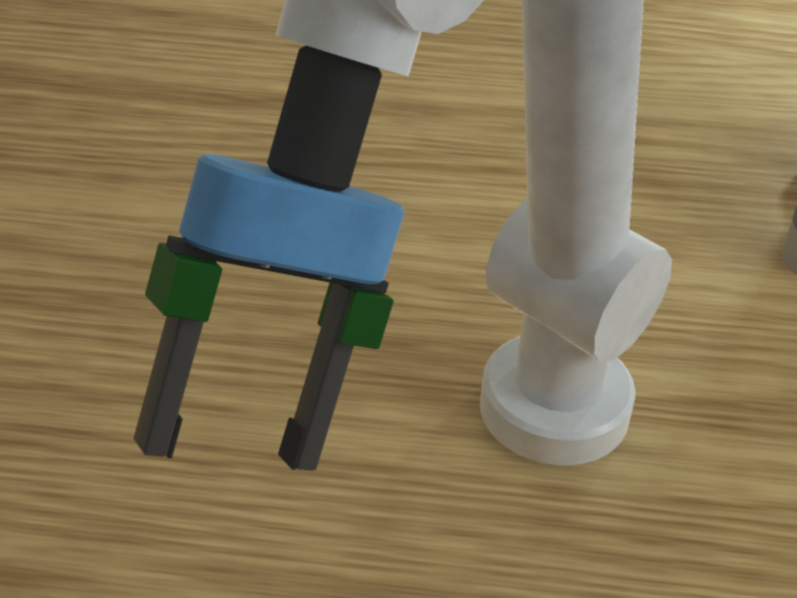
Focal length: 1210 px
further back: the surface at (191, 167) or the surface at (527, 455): The surface at (191, 167)
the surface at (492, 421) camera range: 0.888 meters
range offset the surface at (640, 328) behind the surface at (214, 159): 0.271 meters
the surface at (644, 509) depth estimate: 0.852 meters
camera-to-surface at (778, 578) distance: 0.812 meters
